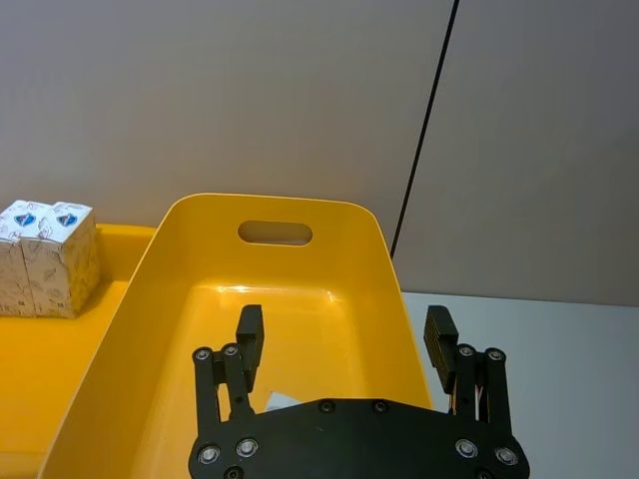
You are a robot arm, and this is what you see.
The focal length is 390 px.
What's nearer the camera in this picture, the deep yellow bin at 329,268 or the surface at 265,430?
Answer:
the surface at 265,430
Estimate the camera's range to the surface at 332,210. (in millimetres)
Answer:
about 414 millimetres
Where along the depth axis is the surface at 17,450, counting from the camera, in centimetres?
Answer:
about 29.4 centimetres
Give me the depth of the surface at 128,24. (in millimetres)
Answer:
about 314 millimetres
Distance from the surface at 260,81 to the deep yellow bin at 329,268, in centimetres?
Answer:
about 21.5 centimetres
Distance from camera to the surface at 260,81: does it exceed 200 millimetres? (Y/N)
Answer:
Y
